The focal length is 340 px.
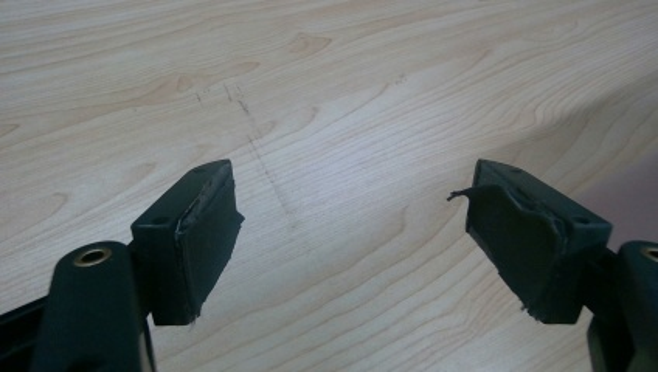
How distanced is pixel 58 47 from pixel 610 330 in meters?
0.34

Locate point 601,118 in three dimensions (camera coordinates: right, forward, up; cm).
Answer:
(22.8, 28.0, 5.7)

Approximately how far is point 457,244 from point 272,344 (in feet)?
0.41

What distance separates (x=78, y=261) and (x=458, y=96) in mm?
272

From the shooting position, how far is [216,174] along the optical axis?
9.4 centimetres

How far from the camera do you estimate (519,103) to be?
0.28 meters

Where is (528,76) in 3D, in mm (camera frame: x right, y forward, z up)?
(175, 293, 96)

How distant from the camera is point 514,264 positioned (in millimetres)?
83

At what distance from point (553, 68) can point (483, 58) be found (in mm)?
66

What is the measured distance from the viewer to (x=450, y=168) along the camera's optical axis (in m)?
0.24

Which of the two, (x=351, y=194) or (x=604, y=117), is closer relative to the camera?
(x=351, y=194)

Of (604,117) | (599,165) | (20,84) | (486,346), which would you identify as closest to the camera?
(486,346)

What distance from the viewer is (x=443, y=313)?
0.19 metres

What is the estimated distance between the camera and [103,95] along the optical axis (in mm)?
232

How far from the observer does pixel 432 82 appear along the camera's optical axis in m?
0.28

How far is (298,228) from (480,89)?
7.63 inches

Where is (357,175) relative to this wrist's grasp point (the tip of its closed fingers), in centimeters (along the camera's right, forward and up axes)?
(1.4, 11.9, 0.2)

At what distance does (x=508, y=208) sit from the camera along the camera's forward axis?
0.278 ft

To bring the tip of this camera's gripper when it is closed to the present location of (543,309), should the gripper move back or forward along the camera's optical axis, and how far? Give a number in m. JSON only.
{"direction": "back", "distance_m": 0.033}

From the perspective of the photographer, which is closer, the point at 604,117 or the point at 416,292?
the point at 416,292

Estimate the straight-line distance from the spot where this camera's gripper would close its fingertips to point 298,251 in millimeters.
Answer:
103

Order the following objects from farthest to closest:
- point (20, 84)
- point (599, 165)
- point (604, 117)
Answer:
point (604, 117) > point (599, 165) > point (20, 84)

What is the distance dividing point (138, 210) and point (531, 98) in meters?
0.31

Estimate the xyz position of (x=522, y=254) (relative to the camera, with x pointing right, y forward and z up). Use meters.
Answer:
(0.046, 0.080, -0.016)

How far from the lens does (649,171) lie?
0.849 ft

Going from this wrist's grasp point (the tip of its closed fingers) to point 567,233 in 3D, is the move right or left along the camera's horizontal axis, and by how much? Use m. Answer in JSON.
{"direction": "right", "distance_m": 0.044}

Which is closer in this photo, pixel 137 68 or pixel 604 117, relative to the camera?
pixel 137 68
